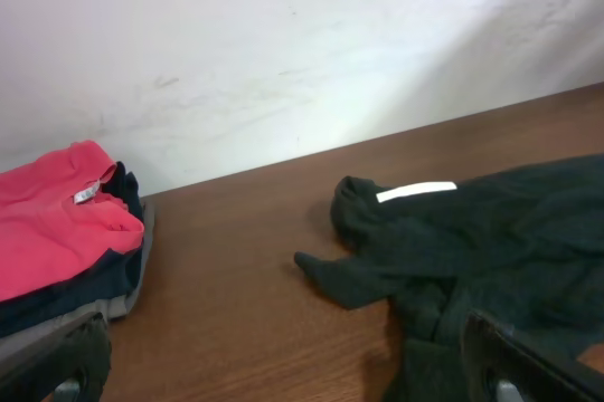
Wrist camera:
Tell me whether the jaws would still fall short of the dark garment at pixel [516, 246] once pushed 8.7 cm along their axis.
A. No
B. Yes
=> B
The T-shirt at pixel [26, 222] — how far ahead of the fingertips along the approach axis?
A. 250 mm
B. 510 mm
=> A
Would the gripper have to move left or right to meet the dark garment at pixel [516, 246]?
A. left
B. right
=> B
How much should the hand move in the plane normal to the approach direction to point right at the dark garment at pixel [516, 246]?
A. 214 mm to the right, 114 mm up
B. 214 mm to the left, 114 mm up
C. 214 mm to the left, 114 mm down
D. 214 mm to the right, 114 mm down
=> D
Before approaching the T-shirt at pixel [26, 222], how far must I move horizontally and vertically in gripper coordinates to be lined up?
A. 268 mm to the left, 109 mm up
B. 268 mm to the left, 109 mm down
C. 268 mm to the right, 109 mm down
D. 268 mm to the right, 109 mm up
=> B
